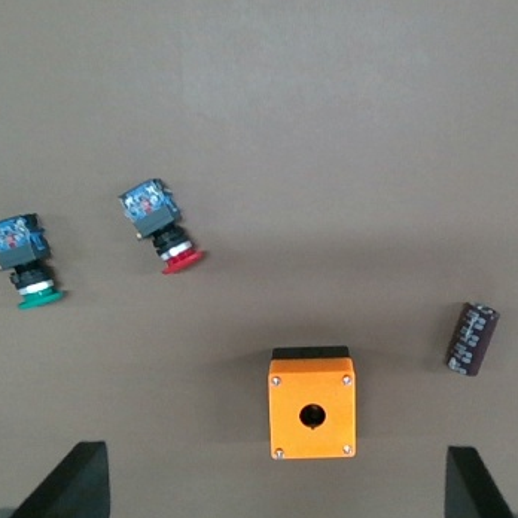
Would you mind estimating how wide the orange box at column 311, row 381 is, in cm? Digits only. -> 7.1
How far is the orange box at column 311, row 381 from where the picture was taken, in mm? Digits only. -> 477
